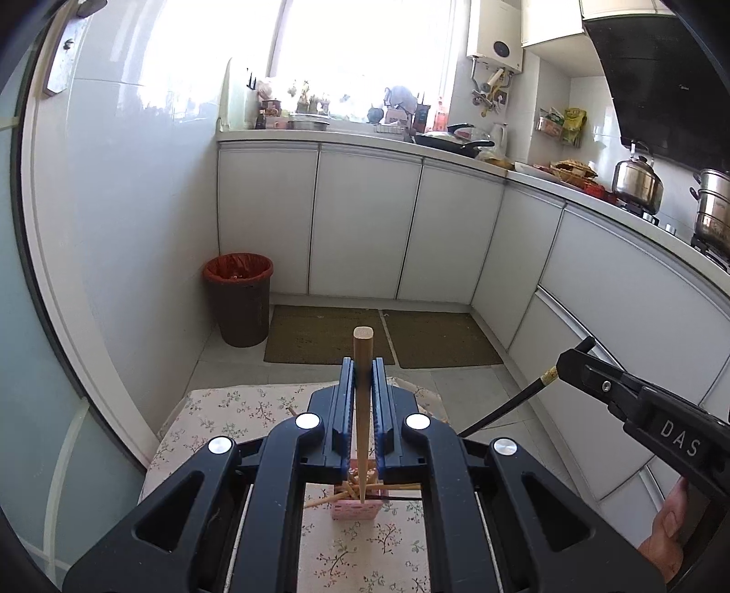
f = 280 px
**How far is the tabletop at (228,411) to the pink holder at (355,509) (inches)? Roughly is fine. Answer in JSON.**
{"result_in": 12}

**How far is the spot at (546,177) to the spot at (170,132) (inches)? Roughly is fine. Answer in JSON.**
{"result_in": 57}

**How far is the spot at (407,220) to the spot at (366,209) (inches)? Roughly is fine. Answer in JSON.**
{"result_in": 7}

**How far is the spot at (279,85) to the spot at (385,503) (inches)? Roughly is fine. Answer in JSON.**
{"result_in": 71}

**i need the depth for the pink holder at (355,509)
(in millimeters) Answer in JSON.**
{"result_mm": 310}

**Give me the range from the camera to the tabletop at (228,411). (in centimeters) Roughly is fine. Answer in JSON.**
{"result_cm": 48}

